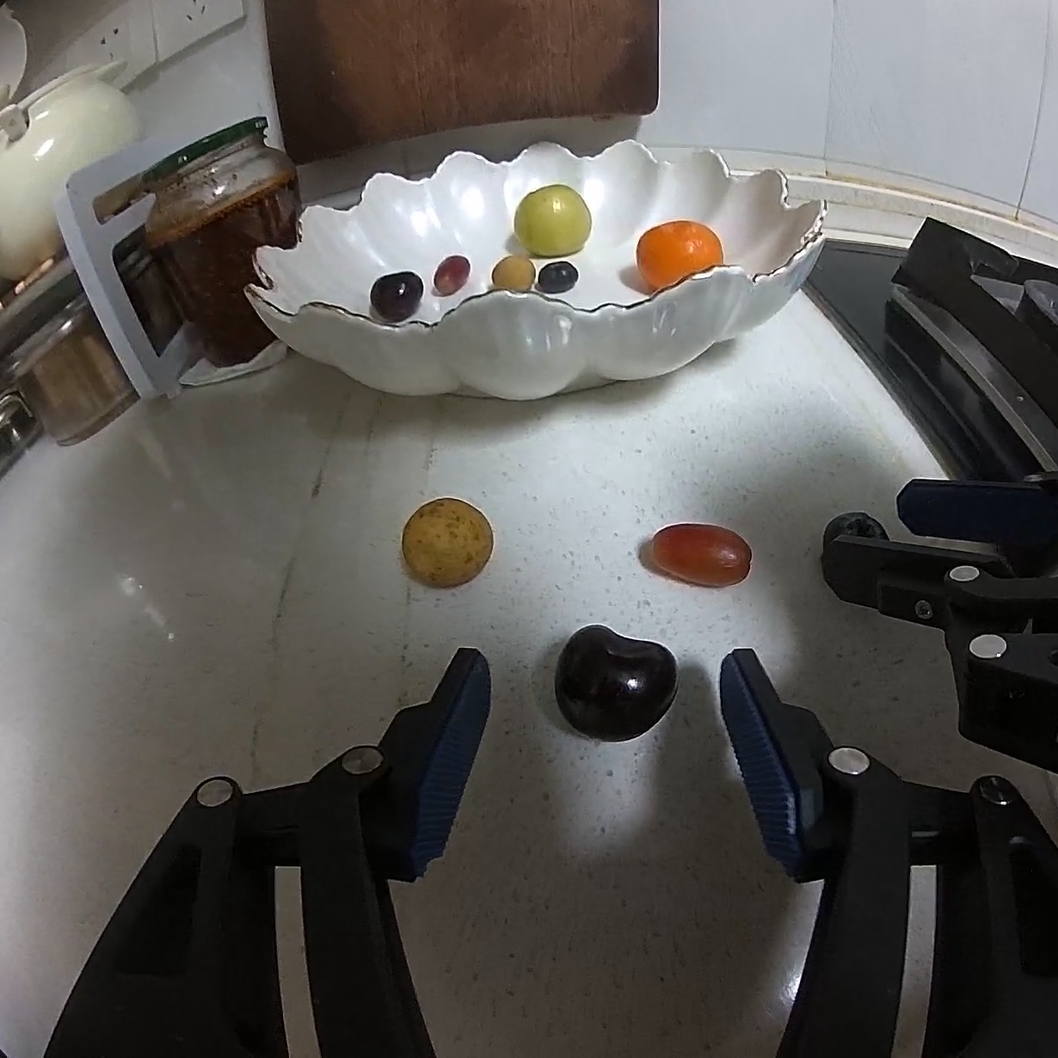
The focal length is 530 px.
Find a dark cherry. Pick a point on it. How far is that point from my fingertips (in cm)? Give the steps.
Where the fingertips would meet: pixel (603, 661), depth ≈ 13.1 cm
Dark cherry: pixel (617, 685), depth ≈ 11.6 cm
Ahead = object depth - fingertip depth = 11.6 - 13.1 = -1.5 cm
Right of the fingertips ≈ 0.3 cm
Down from the fingertips ≈ 0.2 cm
Straight-line distance = sqrt(ahead^2 + right^2 + down^2) = sqrt((-1.5)^2 + 0.3^2 + 0.2^2) = 1.5 cm
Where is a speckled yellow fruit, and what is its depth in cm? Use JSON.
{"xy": [447, 540], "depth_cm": 14.5}
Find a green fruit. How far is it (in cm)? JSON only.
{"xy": [552, 218], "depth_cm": 27.5}
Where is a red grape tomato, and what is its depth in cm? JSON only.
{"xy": [703, 553], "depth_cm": 15.0}
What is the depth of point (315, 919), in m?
0.042
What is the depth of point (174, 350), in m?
0.245
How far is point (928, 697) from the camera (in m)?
0.128
